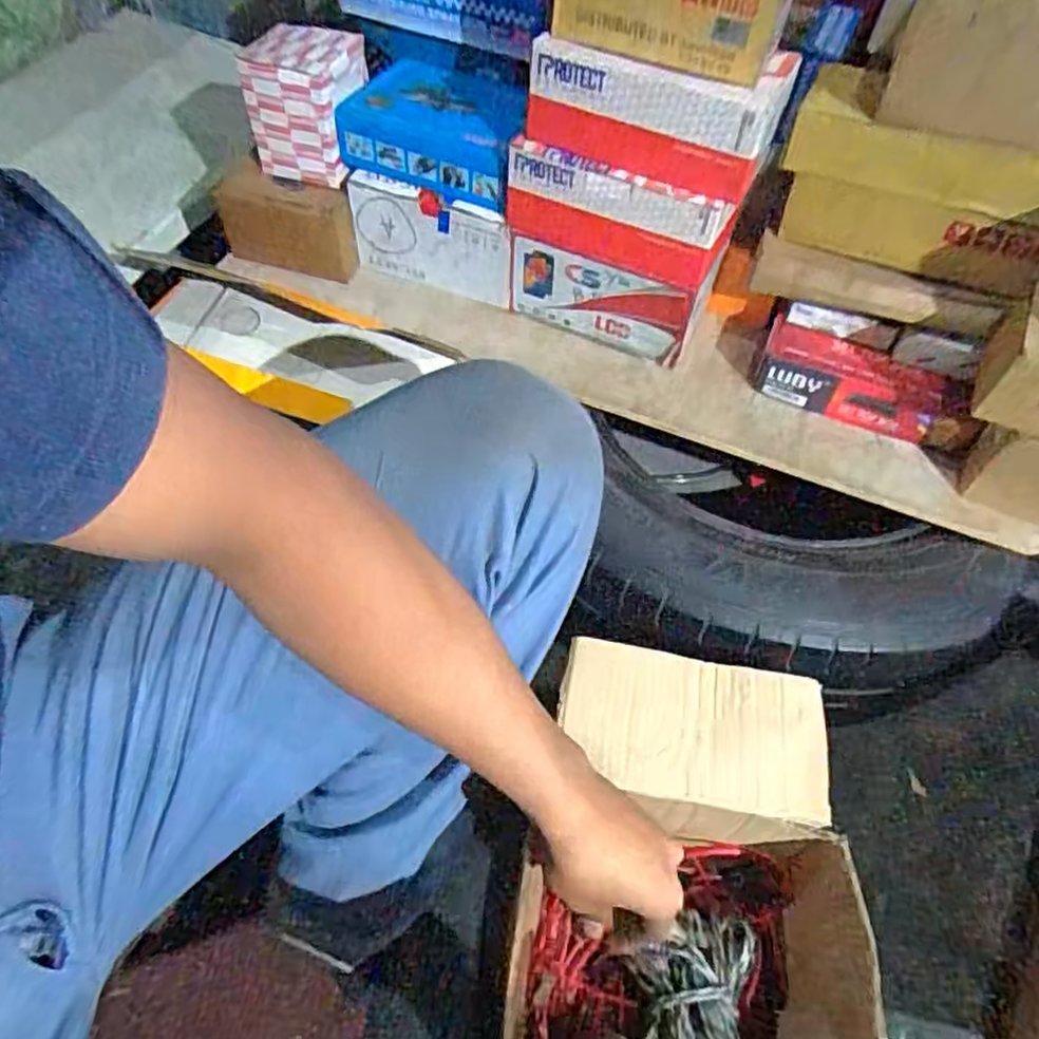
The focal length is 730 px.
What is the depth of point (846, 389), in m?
0.64
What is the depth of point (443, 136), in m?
0.65
